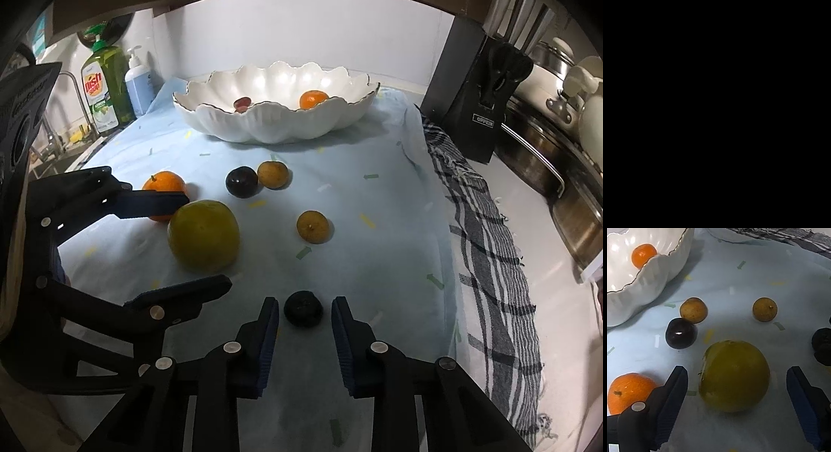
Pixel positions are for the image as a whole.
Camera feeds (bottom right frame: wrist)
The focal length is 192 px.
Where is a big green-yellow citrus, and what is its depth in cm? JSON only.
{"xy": [733, 375], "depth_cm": 10.2}
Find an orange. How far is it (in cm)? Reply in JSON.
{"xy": [630, 392], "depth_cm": 10.8}
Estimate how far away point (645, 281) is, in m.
0.163
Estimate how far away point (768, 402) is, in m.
0.121
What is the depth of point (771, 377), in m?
0.134
